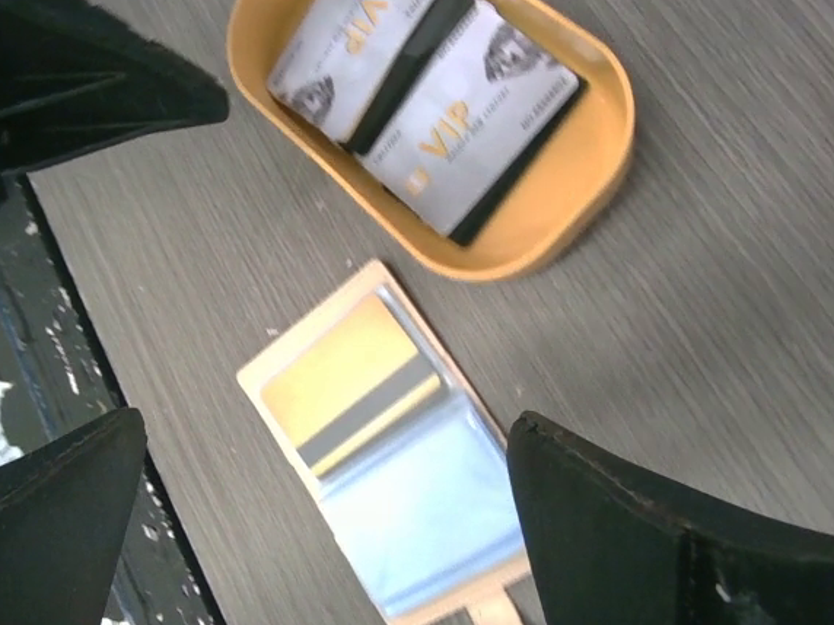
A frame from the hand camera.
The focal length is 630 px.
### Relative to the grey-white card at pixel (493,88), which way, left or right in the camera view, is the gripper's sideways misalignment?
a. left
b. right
a.

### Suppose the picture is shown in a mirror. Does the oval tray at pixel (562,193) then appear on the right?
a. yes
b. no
b.

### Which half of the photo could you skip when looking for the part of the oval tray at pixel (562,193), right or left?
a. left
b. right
a.

